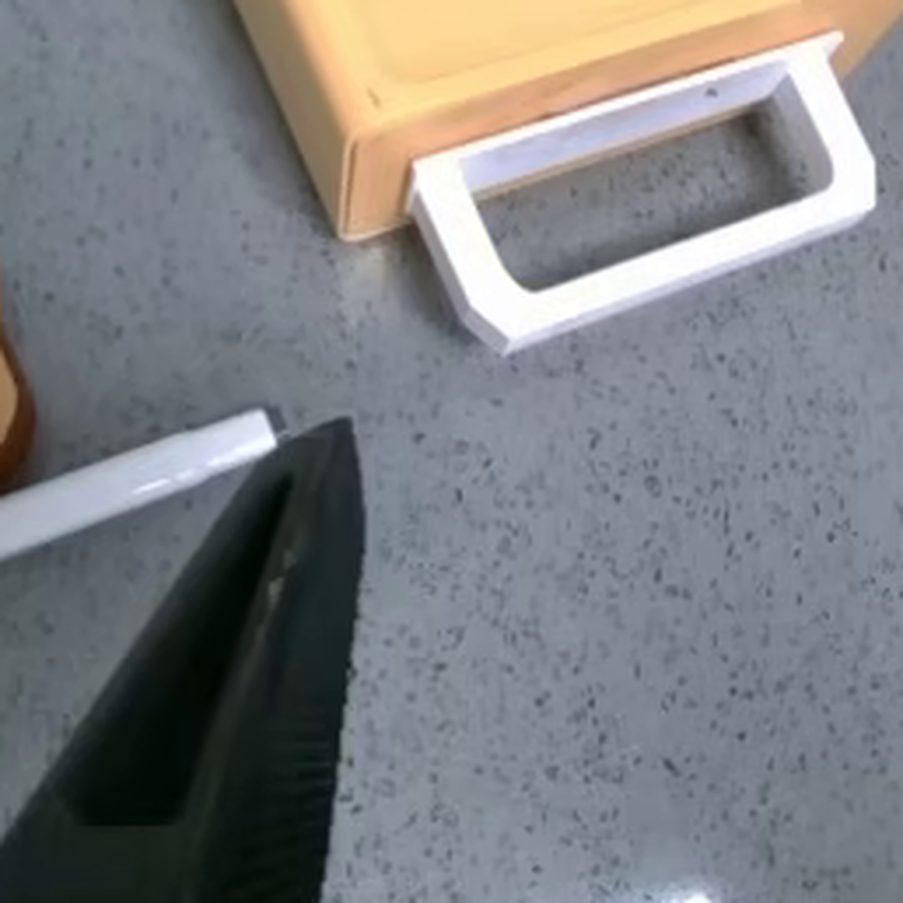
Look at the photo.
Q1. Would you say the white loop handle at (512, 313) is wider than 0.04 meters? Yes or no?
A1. yes

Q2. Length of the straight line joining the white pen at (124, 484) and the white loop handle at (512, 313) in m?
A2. 0.123

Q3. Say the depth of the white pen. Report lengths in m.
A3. 0.325

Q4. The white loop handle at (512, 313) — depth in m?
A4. 0.331

